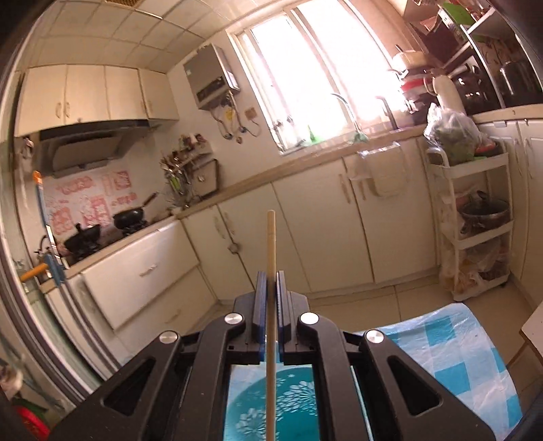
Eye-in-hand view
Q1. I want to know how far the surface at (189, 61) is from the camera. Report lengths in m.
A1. Estimated at 1.273 metres.

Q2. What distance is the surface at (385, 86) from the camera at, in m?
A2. 1.068 metres or so.

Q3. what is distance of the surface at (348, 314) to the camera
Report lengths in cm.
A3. It's 95.4 centimetres away.

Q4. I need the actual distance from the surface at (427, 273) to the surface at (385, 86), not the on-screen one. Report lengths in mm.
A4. roughly 1264 millimetres

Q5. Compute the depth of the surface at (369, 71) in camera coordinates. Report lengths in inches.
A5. The camera is 42.2 inches from the surface at (369, 71).

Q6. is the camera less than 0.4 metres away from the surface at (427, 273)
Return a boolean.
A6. False

